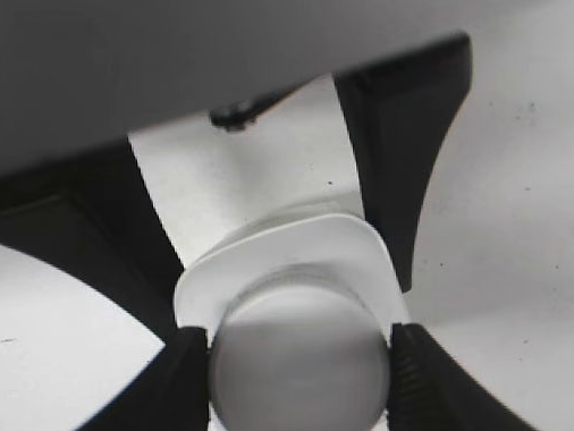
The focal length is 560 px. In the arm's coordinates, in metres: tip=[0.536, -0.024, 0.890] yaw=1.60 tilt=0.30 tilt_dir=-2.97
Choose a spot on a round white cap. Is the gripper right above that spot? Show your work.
Round white cap: at (298, 370)
Spot straight below the gripper: (301, 368)
Error right in the image: about 0.000 m
Error up in the image: about 0.000 m
Image right, in the arm's axes = (cos(yaw), sin(yaw)) = (cos(1.60), sin(1.60)) = (-0.029, 1.000)
Image up, in the arm's axes = (-sin(yaw), cos(yaw)) = (-1.000, -0.029)
Move = error right * image right + error up * image up = 0.000 * (-0.029, 1.000) + 0.000 * (-1.000, -0.029) = (0.000, 0.000) m
New position = tip + move = (0.536, -0.024) + (0.000, 0.000) = (0.536, -0.024) m
Length of the move = sqrt(0.000^2 + 0.000^2) = 0.000 m
Lined up (within 0.02 m)? 0.000 < 0.02, so yes
